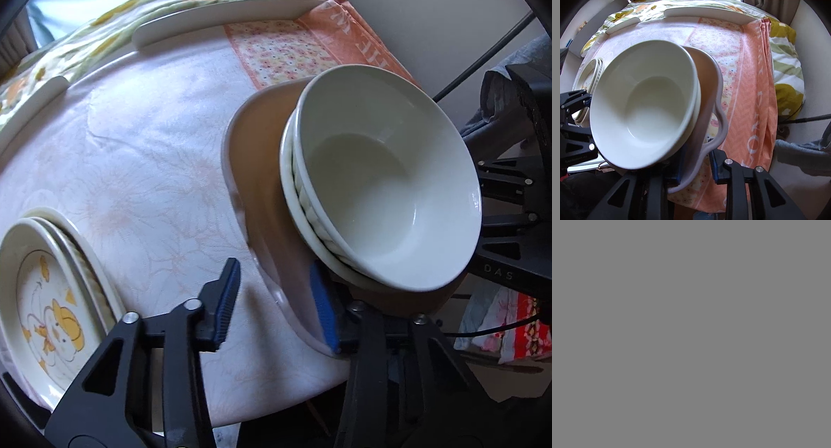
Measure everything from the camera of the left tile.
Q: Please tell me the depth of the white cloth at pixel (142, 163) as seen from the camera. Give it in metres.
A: It's about 0.140 metres away.
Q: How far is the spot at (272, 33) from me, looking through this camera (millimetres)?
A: 189 millimetres.
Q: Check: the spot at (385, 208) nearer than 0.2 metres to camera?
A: Yes
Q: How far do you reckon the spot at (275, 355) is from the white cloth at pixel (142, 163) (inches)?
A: Approximately 6.7 inches.
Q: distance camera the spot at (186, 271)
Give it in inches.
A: I'd say 5.2 inches.
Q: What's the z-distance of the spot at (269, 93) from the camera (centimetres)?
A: Roughly 9.6 centimetres from the viewpoint.
